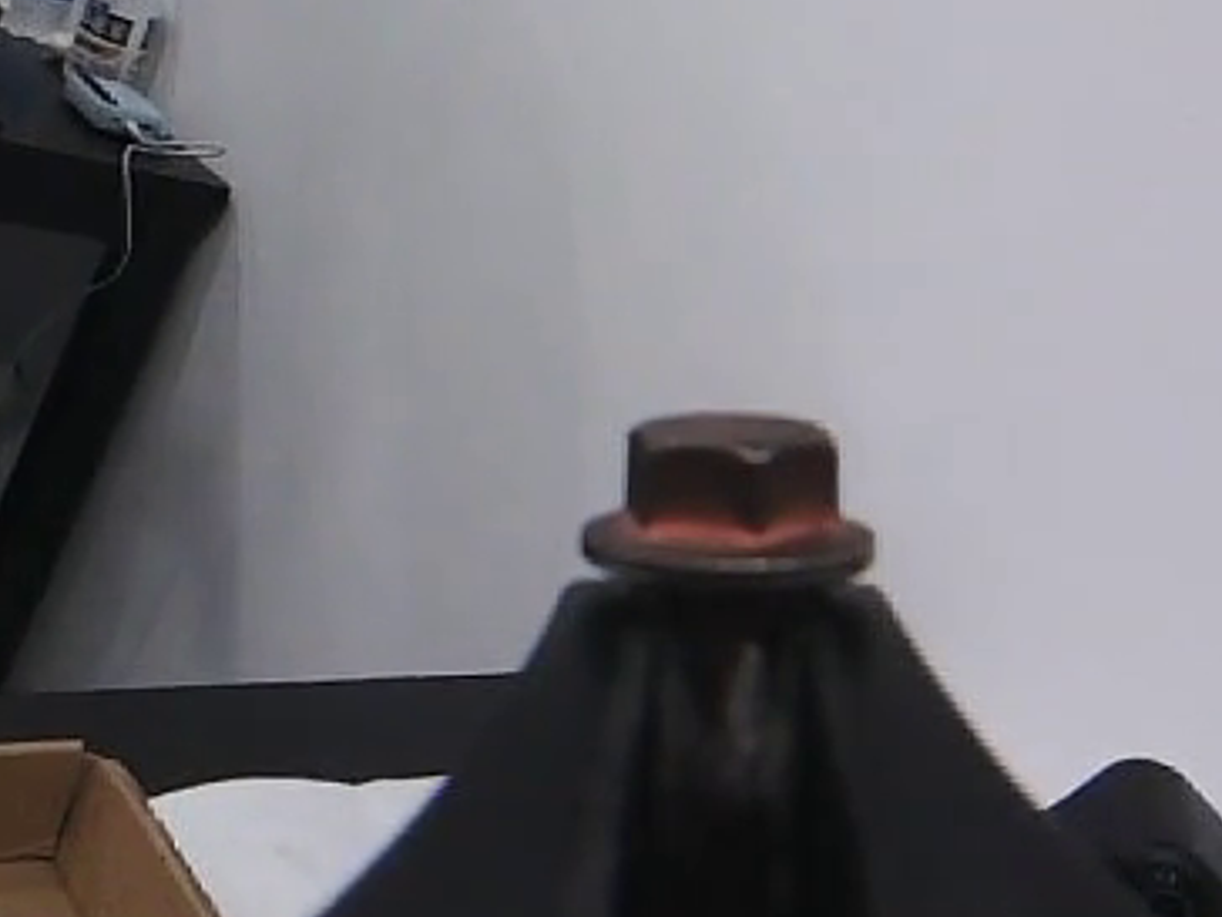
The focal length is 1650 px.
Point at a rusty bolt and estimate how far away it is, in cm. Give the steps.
Pixel: (733, 498)
Endpoints: (728, 414), (728, 576)
Span in the image = 576 - 414 = 162 px
Physical span: about 1.1 cm
Distance = focal length * physical span / span in the image = 1650 * 1.1 / 162 = 11.2 cm
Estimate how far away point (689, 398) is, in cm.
102.7
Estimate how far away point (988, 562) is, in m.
0.872
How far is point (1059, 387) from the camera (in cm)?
84.6
